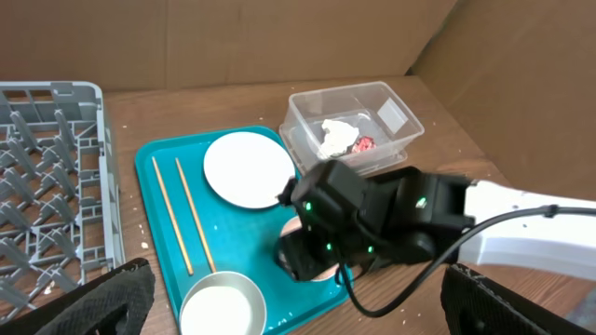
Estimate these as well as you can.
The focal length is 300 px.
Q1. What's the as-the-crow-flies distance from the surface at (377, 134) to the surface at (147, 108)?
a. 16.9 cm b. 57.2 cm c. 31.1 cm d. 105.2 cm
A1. b

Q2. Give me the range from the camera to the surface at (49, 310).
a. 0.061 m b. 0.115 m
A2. a

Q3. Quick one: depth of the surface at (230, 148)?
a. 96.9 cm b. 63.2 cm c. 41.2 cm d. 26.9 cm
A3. b

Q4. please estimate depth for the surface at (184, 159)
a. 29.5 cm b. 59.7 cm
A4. b

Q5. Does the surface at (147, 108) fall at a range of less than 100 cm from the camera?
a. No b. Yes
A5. b

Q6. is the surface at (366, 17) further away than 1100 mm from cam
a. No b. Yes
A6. a

